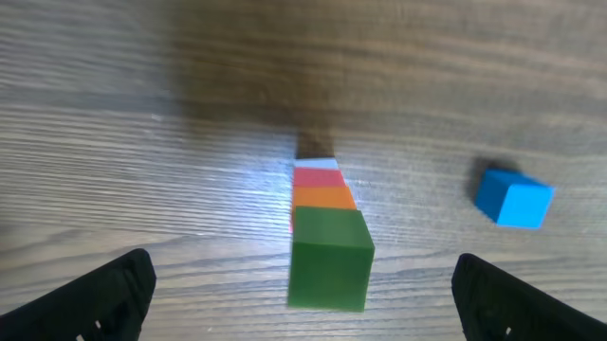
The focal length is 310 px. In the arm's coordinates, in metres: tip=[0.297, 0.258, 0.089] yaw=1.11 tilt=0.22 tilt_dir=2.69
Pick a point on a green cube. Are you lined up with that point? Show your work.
Green cube: pixel (330, 258)
Where the gripper would land: (303, 268)
Offset right in the picture: about 0.008 m
Offset up in the picture: about 0.004 m
Picture right, in the arm's axes = (cos(yaw), sin(yaw)) = (cos(1.11), sin(1.11)) = (0.445, 0.896)
Picture up, in the arm's axes = (-sin(yaw), cos(yaw)) = (-0.896, 0.445)
Move = offset right * picture right + offset up * picture up = 0.008 * (0.445, 0.896) + 0.004 * (-0.896, 0.445) = (0.000, 0.009) m
New position = tip + move = (0.297, 0.258) + (0.000, 0.009) = (0.297, 0.267) m
Length of the move = sqrt(0.000^2 + 0.009^2) = 0.009 m
Lined up (within 0.02 m)? 0.009 < 0.02, so yes
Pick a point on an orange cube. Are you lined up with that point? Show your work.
Orange cube: pixel (322, 198)
Where the gripper would land: (303, 268)
Offset right in the picture: about 0.007 m
Offset up in the picture: about 0.011 m
Picture right, in the arm's axes = (cos(yaw), sin(yaw)) = (cos(1.11), sin(1.11)) = (0.445, 0.896)
Picture up, in the arm's axes = (-sin(yaw), cos(yaw)) = (-0.896, 0.445)
Move = offset right * picture right + offset up * picture up = 0.007 * (0.445, 0.896) + 0.011 * (-0.896, 0.445) = (-0.007, 0.011) m
New position = tip + move = (0.297, 0.258) + (-0.007, 0.011) = (0.290, 0.269) m
Length of the move = sqrt((-0.007)^2 + 0.011^2) = 0.013 m
Lined up (within 0.02 m)? 0.013 < 0.02, so yes
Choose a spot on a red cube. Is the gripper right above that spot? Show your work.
Red cube: pixel (316, 177)
Where the gripper would land: (303, 268)
Offset right in the picture: about 0.005 m
Offset up in the picture: about 0.013 m
Picture right, in the arm's axes = (cos(yaw), sin(yaw)) = (cos(1.11), sin(1.11)) = (0.445, 0.896)
Picture up, in the arm's axes = (-sin(yaw), cos(yaw)) = (-0.896, 0.445)
Move = offset right * picture right + offset up * picture up = 0.005 * (0.445, 0.896) + 0.013 * (-0.896, 0.445) = (-0.009, 0.010) m
New position = tip + move = (0.297, 0.258) + (-0.009, 0.010) = (0.288, 0.268) m
Length of the move = sqrt((-0.009)^2 + 0.010^2) = 0.013 m
Lined up (within 0.02 m)? 0.013 < 0.02, so yes
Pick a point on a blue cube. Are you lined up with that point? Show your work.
Blue cube: pixel (513, 198)
Where the gripper would land: (303, 268)
Offset right in the picture: about 0.119 m
Offset up in the picture: about -0.003 m
Picture right, in the arm's axes = (cos(yaw), sin(yaw)) = (cos(1.11), sin(1.11)) = (0.445, 0.896)
Picture up, in the arm's axes = (-sin(yaw), cos(yaw)) = (-0.896, 0.445)
Move = offset right * picture right + offset up * picture up = 0.119 * (0.445, 0.896) + (-0.003) * (-0.896, 0.445) = (0.056, 0.105) m
New position = tip + move = (0.297, 0.258) + (0.056, 0.105) = (0.353, 0.363) m
Length of the move = sqrt(0.056^2 + 0.105^2) = 0.119 m
Lined up (within 0.02 m)? 0.119 >= 0.02, so no
